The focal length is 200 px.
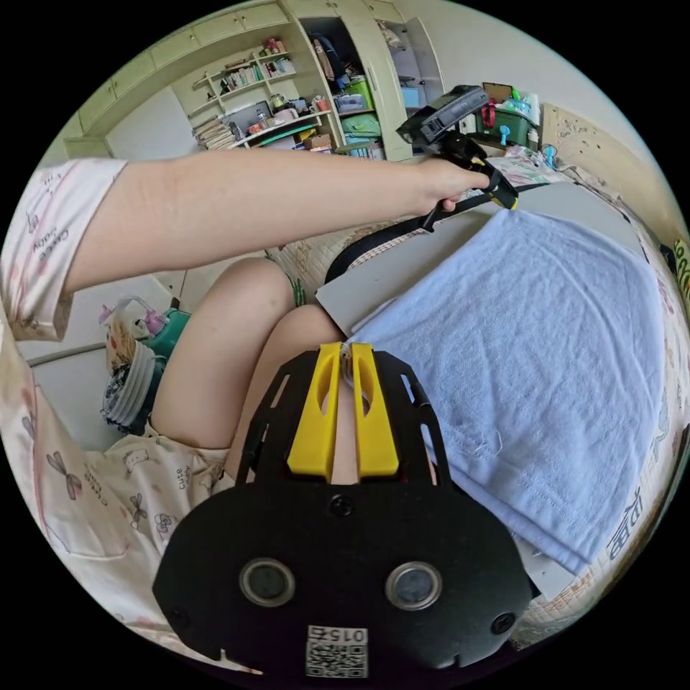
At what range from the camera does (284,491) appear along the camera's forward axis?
0.156 ft

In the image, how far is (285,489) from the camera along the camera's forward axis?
0.048 m

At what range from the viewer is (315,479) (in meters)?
0.060

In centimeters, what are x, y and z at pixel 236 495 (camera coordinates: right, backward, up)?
(-3.1, -4.5, -4.1)

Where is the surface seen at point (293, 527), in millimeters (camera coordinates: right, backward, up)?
(-13, -39, -44)

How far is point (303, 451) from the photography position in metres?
0.065

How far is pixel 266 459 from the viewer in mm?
61

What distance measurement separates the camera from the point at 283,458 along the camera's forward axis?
0.062 m

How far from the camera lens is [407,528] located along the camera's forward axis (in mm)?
39

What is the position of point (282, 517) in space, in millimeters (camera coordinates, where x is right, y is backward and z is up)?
(-17, -41, -43)

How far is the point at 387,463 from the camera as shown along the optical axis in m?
0.061

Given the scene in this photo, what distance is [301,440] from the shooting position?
0.069 m
